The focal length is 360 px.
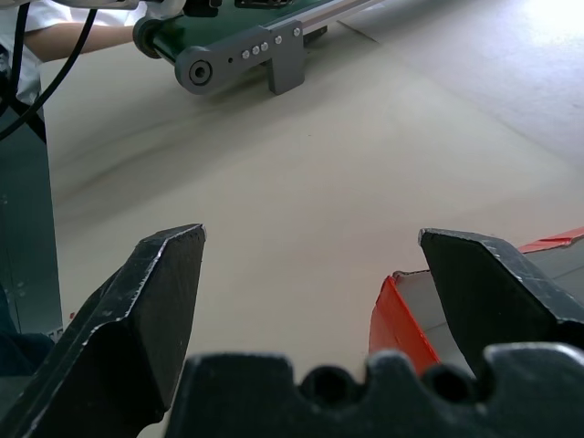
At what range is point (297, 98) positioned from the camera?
0.360 m

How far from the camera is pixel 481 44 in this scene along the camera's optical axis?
1.291ft

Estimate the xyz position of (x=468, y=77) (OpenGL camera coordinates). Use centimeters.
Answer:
(18.0, 14.1, -35.4)

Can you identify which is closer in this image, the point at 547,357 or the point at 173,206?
the point at 547,357

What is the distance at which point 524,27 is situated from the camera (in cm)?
40.5

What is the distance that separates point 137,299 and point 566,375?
66 mm

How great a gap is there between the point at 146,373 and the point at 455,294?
0.230 feet

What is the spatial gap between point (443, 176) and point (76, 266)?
269mm

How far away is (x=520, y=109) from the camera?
0.311m

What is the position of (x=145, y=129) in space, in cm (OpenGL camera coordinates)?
(-13.6, 8.6, -34.4)

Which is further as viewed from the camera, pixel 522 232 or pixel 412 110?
pixel 412 110

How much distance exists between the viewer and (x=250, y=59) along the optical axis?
324mm

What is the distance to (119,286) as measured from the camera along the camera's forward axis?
6.4 centimetres

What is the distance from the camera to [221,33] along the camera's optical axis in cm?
32.2

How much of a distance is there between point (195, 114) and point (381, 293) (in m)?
0.282

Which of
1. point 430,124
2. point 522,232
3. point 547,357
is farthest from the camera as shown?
point 430,124

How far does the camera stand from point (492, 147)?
0.933ft

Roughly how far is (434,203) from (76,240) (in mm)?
256

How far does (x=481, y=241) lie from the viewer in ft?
0.249

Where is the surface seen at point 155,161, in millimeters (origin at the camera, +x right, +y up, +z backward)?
(-114, 50, -310)

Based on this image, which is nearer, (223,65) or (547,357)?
(547,357)

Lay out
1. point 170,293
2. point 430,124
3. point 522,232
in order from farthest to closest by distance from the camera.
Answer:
point 430,124, point 522,232, point 170,293
